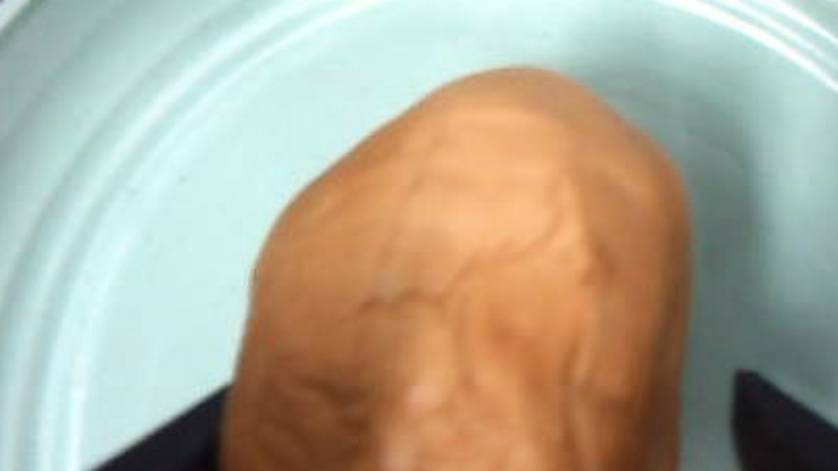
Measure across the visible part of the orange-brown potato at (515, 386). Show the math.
Real size ≈ 4.8 cm
Edge pixels: (238, 367), (675, 398)
Size in pixels = √((675 - 238)² + (398 - 367)²) = 438 px
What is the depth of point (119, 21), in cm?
15.2
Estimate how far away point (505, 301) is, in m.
0.095
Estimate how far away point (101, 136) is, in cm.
15.8
